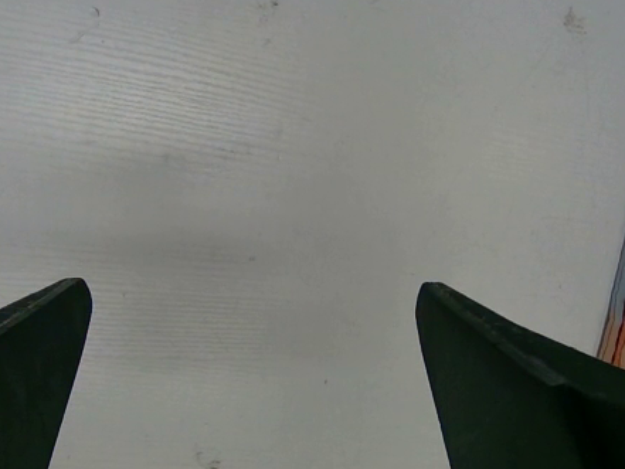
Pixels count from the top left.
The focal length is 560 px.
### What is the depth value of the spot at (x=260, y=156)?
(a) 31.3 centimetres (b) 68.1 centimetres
(a)

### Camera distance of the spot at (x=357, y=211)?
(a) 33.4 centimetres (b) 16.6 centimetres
(a)

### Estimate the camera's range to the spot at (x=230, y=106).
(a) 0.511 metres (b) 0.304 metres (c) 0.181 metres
(b)

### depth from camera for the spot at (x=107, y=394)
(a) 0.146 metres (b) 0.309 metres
(b)

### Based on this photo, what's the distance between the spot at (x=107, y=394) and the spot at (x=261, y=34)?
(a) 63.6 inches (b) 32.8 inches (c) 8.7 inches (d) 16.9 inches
(c)

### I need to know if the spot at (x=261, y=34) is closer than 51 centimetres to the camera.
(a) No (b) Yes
(b)

